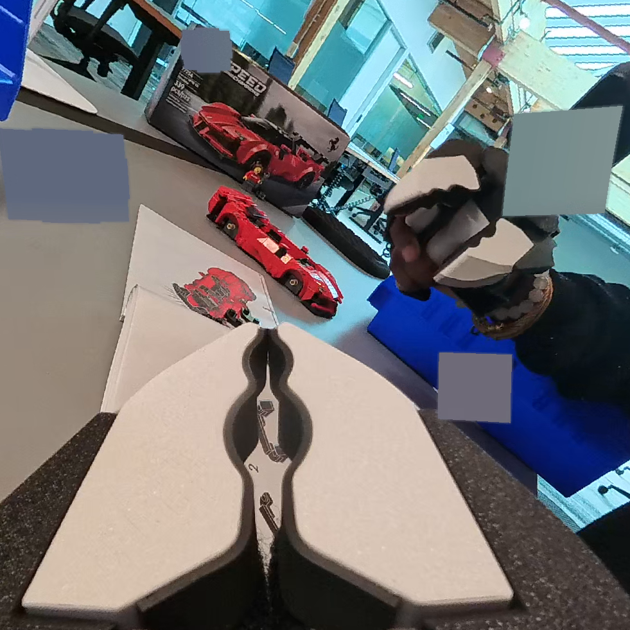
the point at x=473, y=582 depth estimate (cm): 6.5
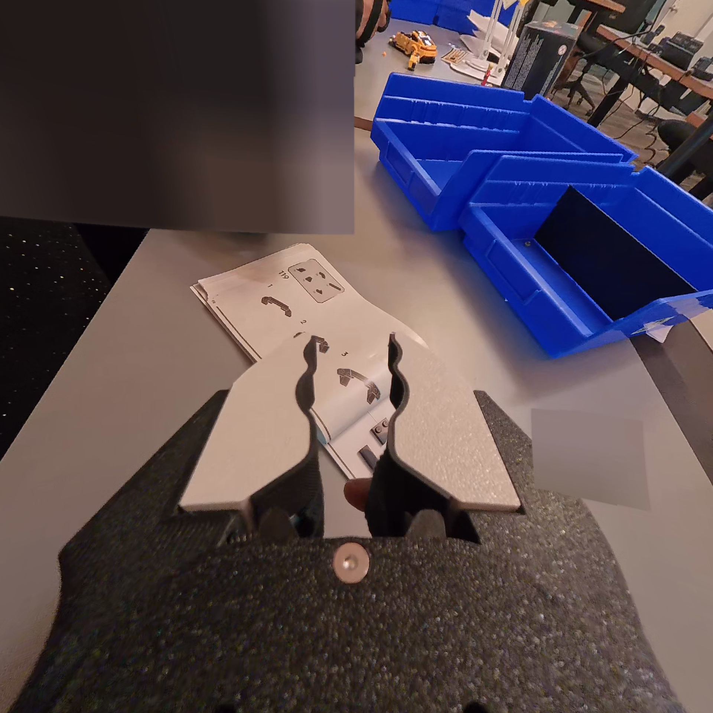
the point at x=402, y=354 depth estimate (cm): 11.1
